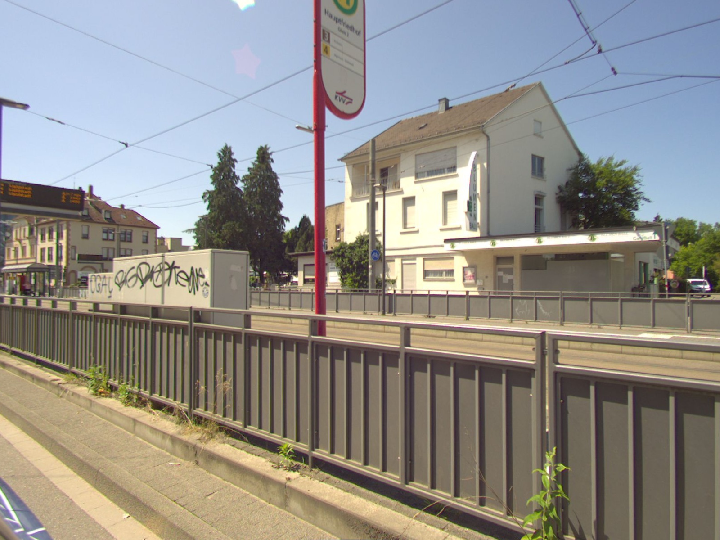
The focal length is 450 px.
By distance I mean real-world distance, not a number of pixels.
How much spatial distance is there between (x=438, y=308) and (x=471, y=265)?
11.9m

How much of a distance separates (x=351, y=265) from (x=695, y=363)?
79.5 ft

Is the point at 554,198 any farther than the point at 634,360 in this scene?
Yes

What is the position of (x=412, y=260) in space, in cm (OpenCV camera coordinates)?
(339, -60, 2873)

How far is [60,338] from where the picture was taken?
5654 millimetres

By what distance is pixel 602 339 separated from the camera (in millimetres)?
9357

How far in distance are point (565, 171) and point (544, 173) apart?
270 centimetres

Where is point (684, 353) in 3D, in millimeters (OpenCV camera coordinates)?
(6065, 1519, 8462)

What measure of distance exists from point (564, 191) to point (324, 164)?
30936 millimetres

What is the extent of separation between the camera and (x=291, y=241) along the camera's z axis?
49805 mm

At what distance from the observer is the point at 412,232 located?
28.7m

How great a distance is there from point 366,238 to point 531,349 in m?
21.8

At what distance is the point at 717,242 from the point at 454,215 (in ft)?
174

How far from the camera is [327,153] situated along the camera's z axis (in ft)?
10.2

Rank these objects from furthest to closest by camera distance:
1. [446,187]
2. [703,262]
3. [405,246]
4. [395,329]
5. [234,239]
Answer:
[703,262], [234,239], [405,246], [446,187], [395,329]

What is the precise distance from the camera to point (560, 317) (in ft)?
41.0

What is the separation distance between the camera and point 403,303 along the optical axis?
15828 millimetres

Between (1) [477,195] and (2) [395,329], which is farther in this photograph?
(1) [477,195]

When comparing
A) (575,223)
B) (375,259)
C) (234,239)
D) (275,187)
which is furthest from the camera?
(275,187)

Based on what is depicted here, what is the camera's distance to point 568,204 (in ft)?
98.0

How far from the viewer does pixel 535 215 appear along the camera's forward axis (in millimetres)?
28599

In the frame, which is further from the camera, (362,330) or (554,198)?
(554,198)

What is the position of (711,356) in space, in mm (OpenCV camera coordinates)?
(6370, 1521, 8218)
